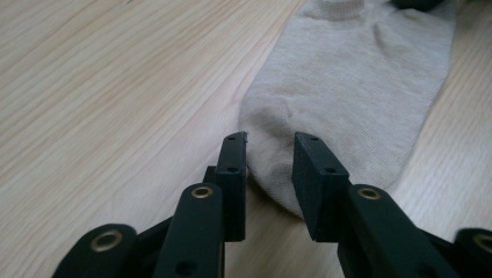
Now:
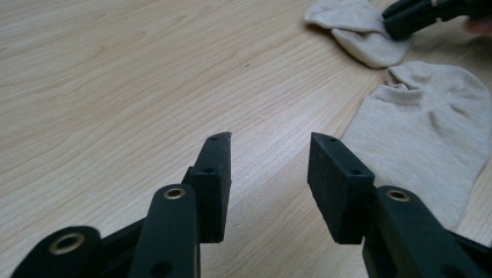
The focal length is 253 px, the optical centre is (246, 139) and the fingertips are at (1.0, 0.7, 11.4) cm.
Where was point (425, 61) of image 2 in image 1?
out of view
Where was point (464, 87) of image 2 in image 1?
out of view
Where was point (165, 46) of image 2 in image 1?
out of view
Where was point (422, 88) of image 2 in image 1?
out of view
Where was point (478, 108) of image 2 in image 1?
[438, 10]
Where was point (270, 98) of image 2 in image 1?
[166, 39]
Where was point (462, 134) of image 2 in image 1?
[414, 52]
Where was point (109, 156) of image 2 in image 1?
out of view
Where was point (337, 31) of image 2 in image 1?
out of view
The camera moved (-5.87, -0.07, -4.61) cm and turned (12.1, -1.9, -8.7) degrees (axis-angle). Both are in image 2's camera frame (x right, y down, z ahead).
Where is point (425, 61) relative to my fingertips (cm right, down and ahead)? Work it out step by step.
In image 1: out of view, so can't triangulate
Depth ≈ 24.0 cm
Right of the camera ≈ 17.2 cm
Down from the camera ≈ -7.4 cm
From the fingertips = (right, down, depth) - fingertips = (17.2, -7.4, 24.0) - (1.0, 0.7, 11.4) = (16.2, -8.1, 12.6) cm
Is that point where the fingertips would close? no
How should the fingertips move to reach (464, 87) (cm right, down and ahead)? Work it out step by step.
In image 1: out of view, so can't triangulate
Depth ≈ 20.8 cm
Right of the camera ≈ 18.2 cm
Down from the camera ≈ -4.3 cm
From the fingertips = (right, down, depth) - fingertips = (18.2, -4.3, 20.8) - (1.0, 0.7, 11.4) = (17.2, -5.0, 9.4) cm
Is that point where the fingertips would close? no
